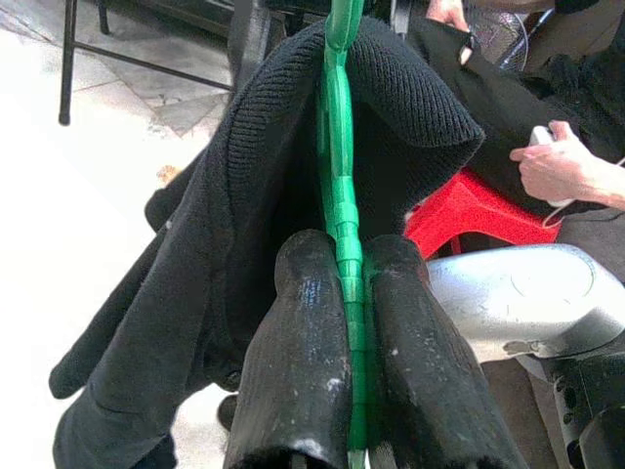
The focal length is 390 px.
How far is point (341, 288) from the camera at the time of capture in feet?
0.246

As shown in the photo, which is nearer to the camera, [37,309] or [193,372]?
[193,372]

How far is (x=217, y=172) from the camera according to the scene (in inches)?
4.05

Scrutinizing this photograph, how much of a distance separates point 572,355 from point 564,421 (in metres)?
0.050

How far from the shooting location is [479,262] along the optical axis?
319 millimetres

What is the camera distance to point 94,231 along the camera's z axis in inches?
31.58

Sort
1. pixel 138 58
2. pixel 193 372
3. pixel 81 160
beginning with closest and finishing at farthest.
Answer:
pixel 193 372
pixel 81 160
pixel 138 58

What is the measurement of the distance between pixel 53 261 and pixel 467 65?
822mm

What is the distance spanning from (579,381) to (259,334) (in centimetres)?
28.9

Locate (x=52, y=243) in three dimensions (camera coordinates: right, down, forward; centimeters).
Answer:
(-50.5, 0.7, 75.7)

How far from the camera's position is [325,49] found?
0.091 metres

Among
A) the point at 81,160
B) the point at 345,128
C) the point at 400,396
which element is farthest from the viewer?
the point at 81,160

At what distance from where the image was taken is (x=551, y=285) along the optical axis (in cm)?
28.4

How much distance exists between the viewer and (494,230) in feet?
2.463

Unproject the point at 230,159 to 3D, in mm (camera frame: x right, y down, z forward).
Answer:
(-21, -21, 100)

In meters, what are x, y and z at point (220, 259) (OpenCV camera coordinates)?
(-0.029, 0.006, 0.126)

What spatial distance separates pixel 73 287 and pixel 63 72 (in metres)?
0.476

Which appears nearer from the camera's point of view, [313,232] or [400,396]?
[400,396]

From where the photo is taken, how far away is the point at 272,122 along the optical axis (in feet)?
0.321

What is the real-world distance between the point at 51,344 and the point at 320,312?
2.535ft

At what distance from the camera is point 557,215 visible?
0.722m

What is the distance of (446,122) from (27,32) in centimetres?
127.6
